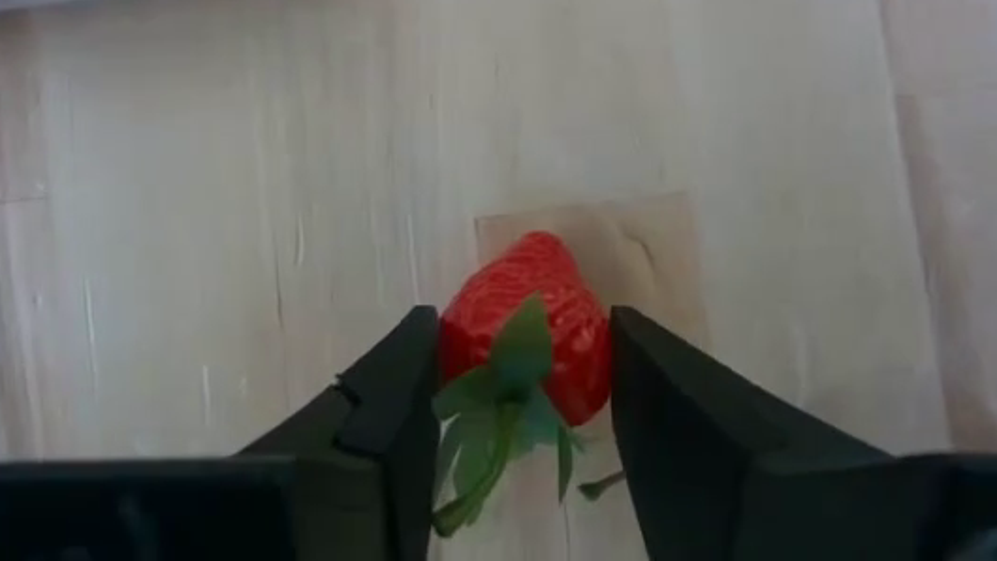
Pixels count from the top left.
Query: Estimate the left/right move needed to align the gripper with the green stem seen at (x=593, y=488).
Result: right: 1.5 cm
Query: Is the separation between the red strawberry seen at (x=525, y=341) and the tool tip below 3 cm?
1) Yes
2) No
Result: 1) Yes
